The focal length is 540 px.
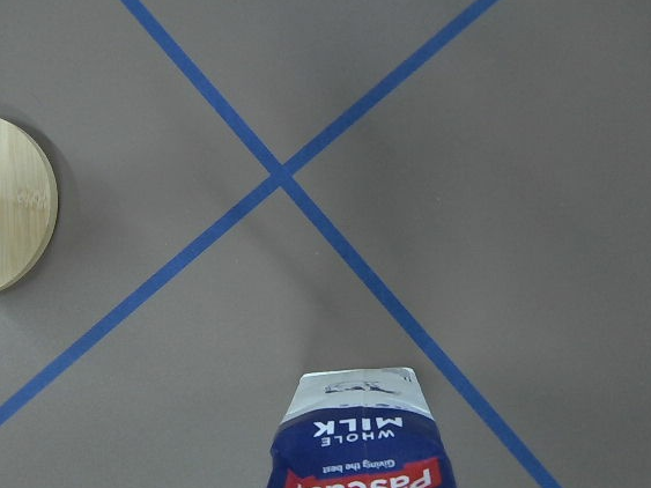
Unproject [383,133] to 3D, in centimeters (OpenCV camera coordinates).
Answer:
(4.0, -7.6, 36.6)

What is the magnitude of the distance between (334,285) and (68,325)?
0.185m

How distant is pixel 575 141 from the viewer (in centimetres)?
35.9

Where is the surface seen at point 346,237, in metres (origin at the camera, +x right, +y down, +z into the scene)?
(0.014, -0.004, 0.364)

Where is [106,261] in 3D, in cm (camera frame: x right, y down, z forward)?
(-15.0, 1.2, 37.2)

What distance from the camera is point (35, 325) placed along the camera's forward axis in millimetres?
372

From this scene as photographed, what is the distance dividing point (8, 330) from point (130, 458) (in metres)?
0.122

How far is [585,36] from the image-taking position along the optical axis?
36.2 cm

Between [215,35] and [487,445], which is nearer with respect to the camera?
[487,445]

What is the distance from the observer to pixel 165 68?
376mm

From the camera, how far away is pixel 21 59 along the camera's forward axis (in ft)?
1.252

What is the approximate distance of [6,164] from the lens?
366 mm

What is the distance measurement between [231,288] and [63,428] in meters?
0.149

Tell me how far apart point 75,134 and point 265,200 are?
5.59 inches

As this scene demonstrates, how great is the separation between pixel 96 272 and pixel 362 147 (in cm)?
20.2

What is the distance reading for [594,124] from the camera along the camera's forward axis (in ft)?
1.177

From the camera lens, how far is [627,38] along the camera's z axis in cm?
36.0

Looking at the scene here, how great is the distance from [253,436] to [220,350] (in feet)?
0.201

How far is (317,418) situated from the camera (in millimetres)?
240

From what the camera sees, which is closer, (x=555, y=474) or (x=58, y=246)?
(x=555, y=474)
